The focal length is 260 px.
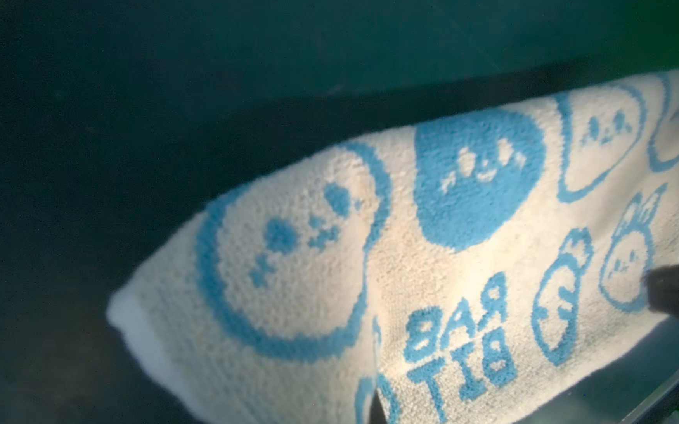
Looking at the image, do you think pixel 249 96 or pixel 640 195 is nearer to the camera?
pixel 249 96

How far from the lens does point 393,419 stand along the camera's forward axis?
8.8cm

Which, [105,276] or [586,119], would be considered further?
[586,119]

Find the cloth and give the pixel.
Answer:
(302, 246)

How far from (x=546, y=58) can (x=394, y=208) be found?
0.295ft

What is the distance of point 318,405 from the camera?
0.201 ft

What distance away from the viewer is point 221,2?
65mm

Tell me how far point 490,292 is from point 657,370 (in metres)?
0.347

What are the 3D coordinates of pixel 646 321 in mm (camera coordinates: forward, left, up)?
(132, -167, -55)

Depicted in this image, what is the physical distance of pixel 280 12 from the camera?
6.9cm

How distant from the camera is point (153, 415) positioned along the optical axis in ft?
0.264

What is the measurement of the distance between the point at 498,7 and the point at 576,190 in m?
0.069

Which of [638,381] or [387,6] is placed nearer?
[387,6]

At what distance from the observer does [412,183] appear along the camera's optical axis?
0.073 m

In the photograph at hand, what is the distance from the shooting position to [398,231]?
74 millimetres

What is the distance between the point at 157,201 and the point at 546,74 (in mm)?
142

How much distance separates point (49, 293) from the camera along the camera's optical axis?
6.5 centimetres

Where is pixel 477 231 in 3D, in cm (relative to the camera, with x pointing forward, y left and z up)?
(8.3, -4.5, -0.6)
